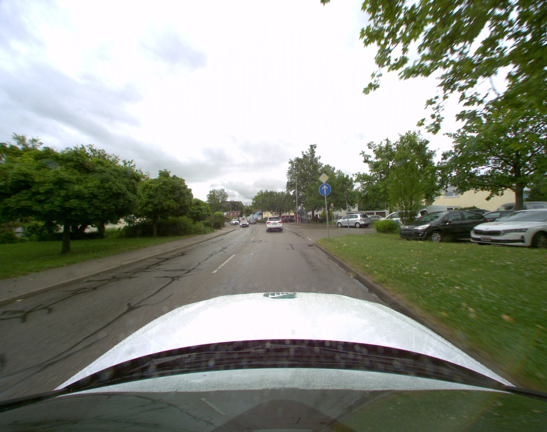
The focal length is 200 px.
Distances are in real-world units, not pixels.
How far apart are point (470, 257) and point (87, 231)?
2380 cm

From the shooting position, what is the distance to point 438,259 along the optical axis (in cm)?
510

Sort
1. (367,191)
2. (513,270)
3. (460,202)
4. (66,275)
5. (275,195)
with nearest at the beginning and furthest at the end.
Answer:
1. (513,270)
2. (66,275)
3. (367,191)
4. (460,202)
5. (275,195)

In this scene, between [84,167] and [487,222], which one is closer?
[487,222]

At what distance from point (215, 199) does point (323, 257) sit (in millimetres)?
66776

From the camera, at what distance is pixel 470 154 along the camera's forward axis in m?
15.9

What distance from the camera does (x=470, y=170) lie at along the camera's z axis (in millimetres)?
16610

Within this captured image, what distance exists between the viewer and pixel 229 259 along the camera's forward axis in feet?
24.9

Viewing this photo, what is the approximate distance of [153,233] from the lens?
1660 centimetres

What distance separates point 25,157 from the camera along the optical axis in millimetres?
9573

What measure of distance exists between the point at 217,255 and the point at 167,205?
8802 mm

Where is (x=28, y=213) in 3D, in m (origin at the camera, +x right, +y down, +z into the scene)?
(-9.93, -0.05, 8.15)

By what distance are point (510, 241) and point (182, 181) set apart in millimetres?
18420

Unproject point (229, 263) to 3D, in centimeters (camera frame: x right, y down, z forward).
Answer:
(-160, 163, 684)

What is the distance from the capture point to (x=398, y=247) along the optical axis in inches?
282

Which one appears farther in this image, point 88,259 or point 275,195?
point 275,195

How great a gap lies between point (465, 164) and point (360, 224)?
33.0 ft

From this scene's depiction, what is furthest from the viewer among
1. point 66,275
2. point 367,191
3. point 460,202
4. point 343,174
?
point 460,202

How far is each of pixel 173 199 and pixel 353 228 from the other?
56.4 feet

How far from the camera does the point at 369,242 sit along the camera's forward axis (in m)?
9.15

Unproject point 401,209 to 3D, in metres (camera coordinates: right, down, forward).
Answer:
(7.87, -0.34, 12.99)

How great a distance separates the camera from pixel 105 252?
9.61 m

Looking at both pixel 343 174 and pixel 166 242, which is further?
pixel 343 174
